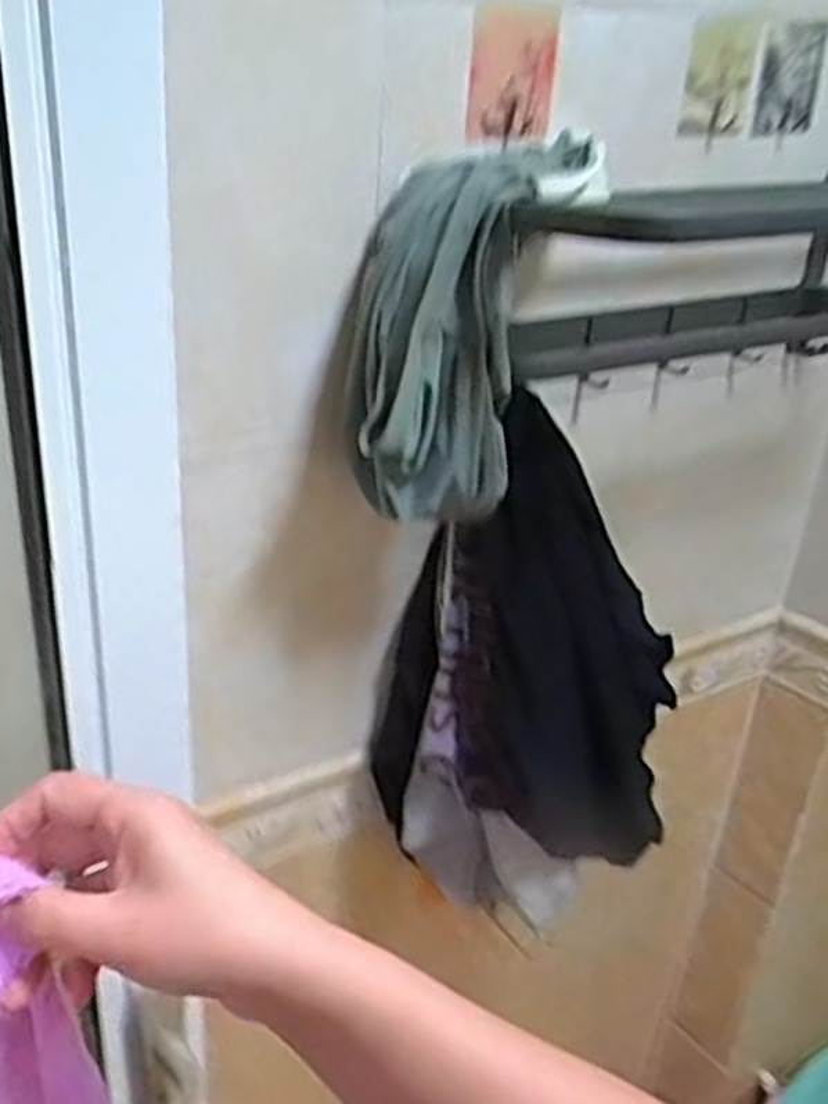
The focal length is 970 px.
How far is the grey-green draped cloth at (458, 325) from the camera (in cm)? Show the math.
Endpoints: (513, 143), (384, 517)
Real size ≈ 27.4 cm
Apparent size = √((513 - 384)² + (517 - 143)²) = 396 px
Distance = focal length × real size / apparent size = 970 × 27.4 / 396 = 67.1 cm
